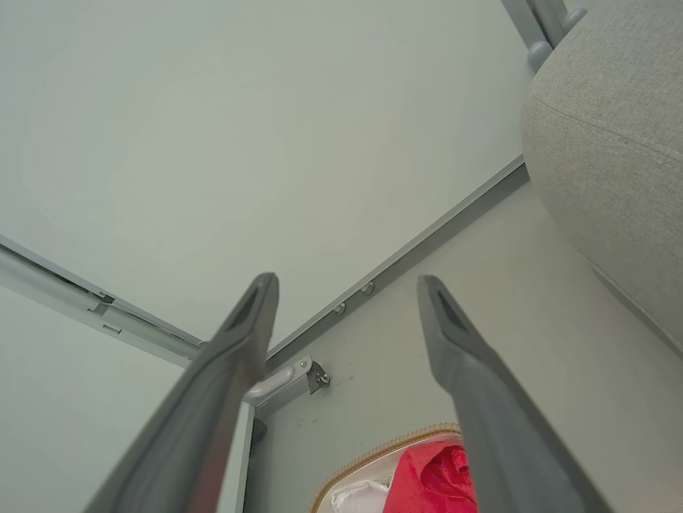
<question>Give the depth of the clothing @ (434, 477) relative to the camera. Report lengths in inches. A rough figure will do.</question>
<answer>From where the picture was taken, the clothing @ (434, 477) is about 15 inches away.</answer>
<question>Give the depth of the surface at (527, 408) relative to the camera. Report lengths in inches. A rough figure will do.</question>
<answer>From where the picture was taken, the surface at (527, 408) is about 3 inches away.</answer>
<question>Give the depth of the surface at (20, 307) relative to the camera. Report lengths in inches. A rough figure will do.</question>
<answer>From where the picture was taken, the surface at (20, 307) is about 24 inches away.</answer>
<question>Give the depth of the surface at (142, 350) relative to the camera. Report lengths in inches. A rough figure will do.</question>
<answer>From where the picture was taken, the surface at (142, 350) is about 29 inches away.</answer>
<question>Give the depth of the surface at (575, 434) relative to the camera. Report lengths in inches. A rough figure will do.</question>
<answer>From where the picture was taken, the surface at (575, 434) is about 17 inches away.</answer>
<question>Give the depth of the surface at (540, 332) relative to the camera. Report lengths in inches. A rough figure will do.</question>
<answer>From where the picture was taken, the surface at (540, 332) is about 21 inches away.</answer>
